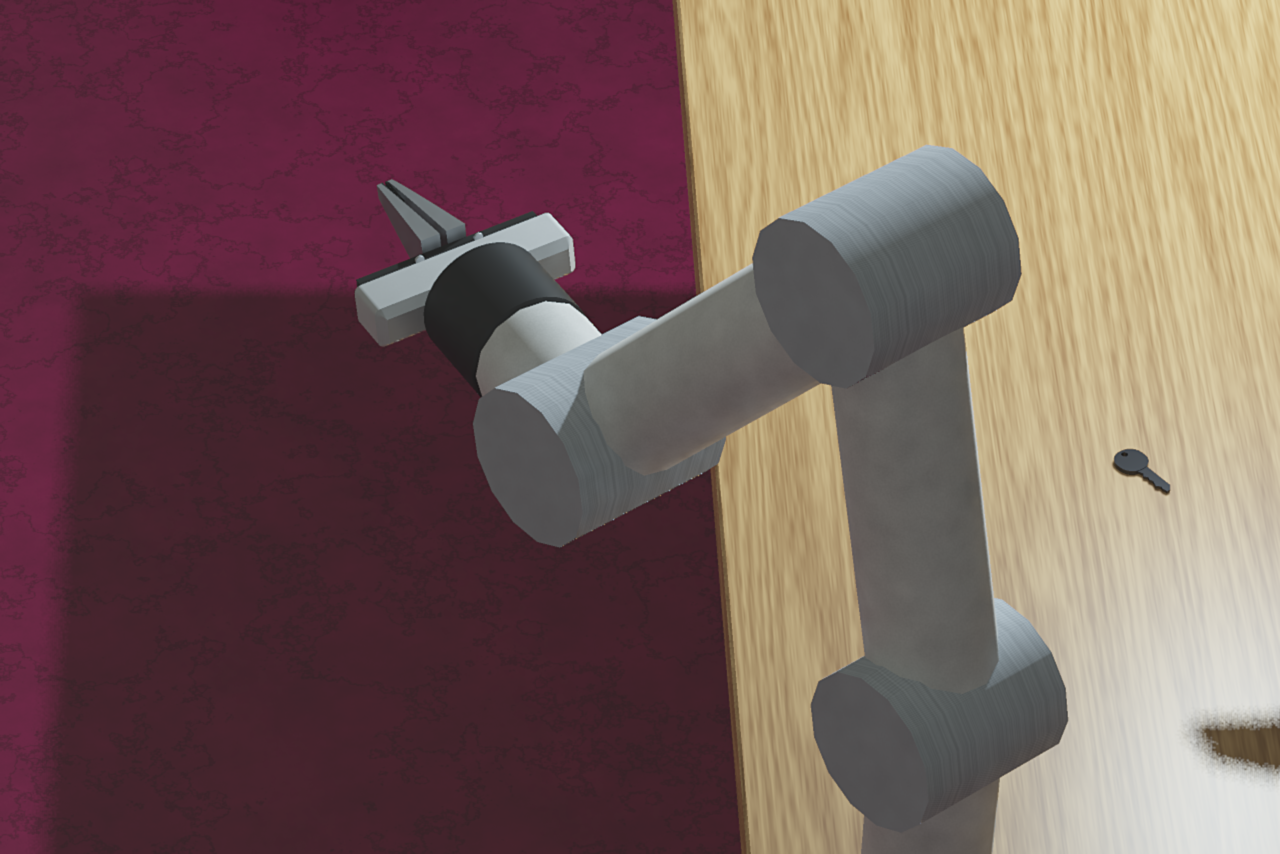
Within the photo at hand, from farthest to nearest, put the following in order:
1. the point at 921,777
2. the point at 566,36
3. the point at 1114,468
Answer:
1. the point at 566,36
2. the point at 1114,468
3. the point at 921,777

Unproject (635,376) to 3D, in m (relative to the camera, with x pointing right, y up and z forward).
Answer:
(-0.002, 0.024, 2.644)

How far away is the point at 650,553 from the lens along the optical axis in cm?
414.5

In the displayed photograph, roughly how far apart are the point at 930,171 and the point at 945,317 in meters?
0.069

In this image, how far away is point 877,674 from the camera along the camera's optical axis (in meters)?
2.625

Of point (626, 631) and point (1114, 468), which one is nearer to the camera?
point (1114, 468)

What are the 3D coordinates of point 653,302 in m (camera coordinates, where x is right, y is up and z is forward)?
(0.011, 0.099, 4.381)

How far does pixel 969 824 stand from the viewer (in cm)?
267.8

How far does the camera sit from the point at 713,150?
10.937 feet

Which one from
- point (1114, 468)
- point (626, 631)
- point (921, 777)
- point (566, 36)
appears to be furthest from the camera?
point (566, 36)

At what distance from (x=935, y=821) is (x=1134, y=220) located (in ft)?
2.344

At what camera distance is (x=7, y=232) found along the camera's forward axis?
4.425m

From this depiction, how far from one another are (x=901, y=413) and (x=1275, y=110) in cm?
89.5

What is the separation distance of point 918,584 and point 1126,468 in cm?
53.6

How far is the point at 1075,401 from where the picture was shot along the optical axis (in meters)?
3.158

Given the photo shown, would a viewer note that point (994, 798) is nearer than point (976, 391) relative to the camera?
Yes

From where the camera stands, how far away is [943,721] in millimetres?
2618

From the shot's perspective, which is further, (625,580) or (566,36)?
(566,36)

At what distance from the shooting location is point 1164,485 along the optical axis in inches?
122.01

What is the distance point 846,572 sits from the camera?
303.7 cm

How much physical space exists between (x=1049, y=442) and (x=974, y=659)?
0.521 m

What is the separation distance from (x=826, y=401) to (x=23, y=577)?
111.4 centimetres

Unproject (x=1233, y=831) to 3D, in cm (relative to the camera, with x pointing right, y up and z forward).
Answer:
(31.2, -21.3, 288.7)
